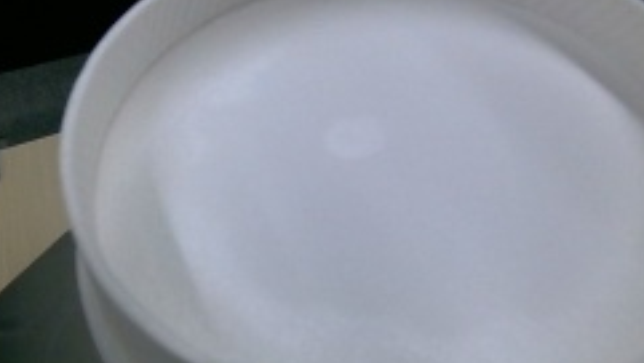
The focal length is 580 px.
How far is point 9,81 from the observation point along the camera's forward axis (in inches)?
61.25

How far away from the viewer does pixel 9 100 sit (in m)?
1.513

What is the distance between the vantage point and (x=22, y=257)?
0.429 m

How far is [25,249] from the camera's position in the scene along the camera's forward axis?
17.07 inches

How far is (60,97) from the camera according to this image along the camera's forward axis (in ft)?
4.972

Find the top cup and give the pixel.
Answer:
(402, 238)

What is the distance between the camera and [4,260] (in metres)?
0.427
